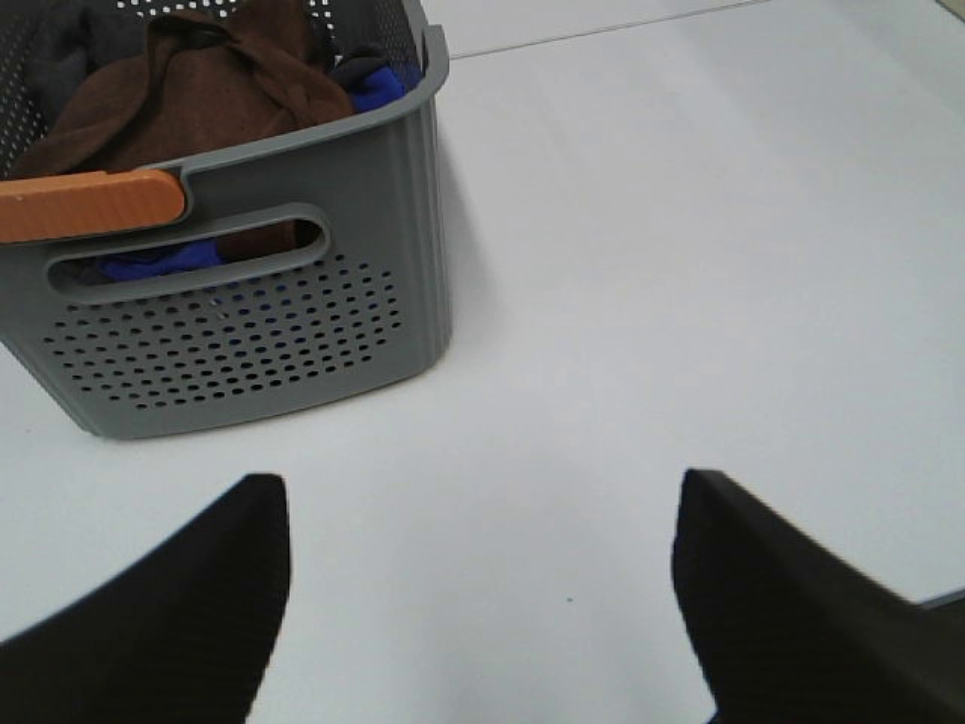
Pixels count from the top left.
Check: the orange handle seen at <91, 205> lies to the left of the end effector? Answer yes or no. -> Yes
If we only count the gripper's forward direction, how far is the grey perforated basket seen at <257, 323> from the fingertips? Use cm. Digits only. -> 25.0
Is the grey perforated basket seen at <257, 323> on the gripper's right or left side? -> left
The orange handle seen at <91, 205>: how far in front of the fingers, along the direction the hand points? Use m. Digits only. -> 0.189
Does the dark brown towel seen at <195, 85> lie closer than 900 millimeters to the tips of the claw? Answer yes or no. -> Yes
